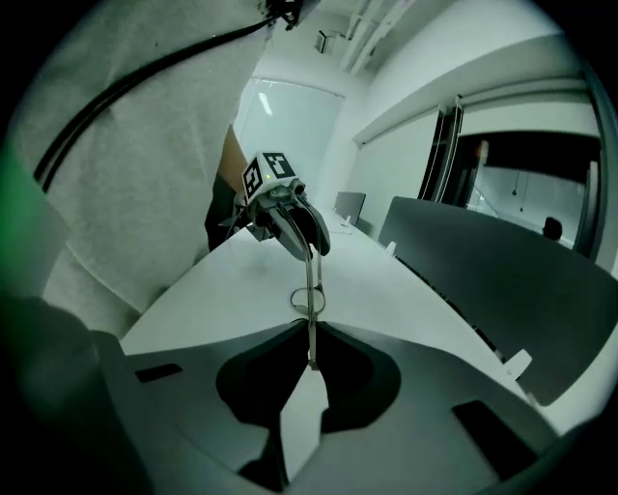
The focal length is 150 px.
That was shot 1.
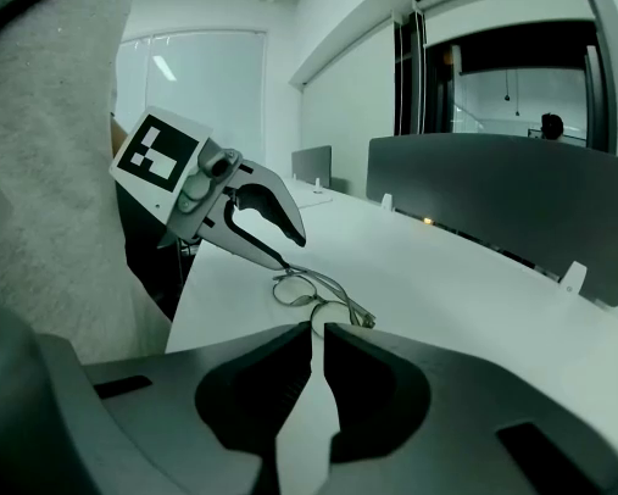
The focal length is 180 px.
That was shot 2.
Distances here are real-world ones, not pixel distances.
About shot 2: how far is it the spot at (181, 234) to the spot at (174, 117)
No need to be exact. It comes to 0.11 m.
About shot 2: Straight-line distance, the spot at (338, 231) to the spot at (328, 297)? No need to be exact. My estimate is 0.25 m.
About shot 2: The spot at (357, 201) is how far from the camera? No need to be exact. Close to 0.76 m.
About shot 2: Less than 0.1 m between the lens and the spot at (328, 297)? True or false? false
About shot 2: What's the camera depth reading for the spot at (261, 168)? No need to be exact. Close to 0.19 m.
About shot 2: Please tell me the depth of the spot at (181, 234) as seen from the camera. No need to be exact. Its depth is about 0.16 m.
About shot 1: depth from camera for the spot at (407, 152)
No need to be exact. Its depth is about 0.84 m.
